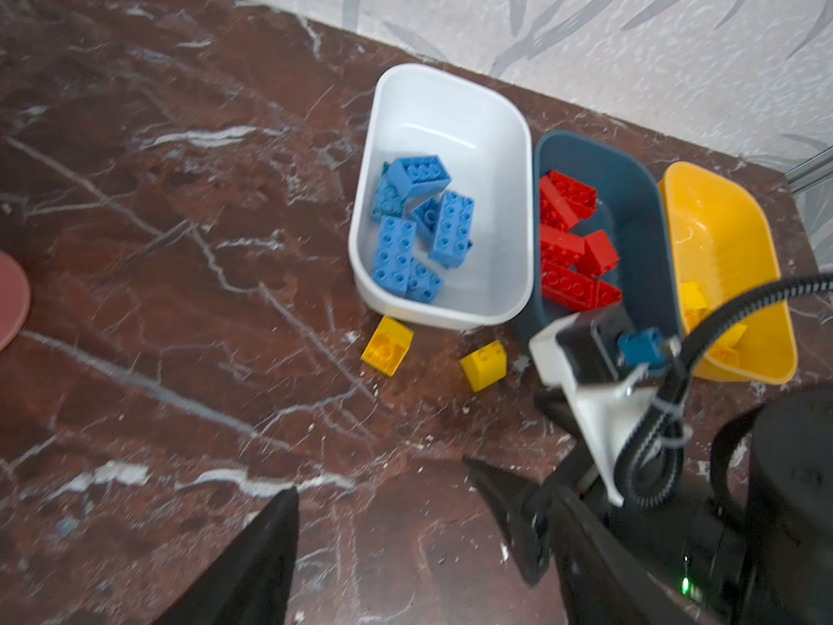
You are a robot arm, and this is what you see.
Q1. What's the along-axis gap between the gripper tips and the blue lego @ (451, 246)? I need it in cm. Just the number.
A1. 24.9

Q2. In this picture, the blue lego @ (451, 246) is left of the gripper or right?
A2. right

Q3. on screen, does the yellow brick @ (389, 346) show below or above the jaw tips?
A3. above

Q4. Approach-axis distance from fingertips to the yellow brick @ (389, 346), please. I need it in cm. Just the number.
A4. 19.6

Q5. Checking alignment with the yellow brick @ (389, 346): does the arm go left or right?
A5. left

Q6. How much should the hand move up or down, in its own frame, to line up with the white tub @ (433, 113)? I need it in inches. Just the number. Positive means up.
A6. 3.8

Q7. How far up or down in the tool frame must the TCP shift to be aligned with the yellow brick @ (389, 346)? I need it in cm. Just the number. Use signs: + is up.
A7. -7.5

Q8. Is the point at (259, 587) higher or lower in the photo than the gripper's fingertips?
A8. lower

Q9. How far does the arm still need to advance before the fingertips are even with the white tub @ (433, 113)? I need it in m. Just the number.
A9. 0.373

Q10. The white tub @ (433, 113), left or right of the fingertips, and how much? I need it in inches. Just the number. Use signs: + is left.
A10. -0.5

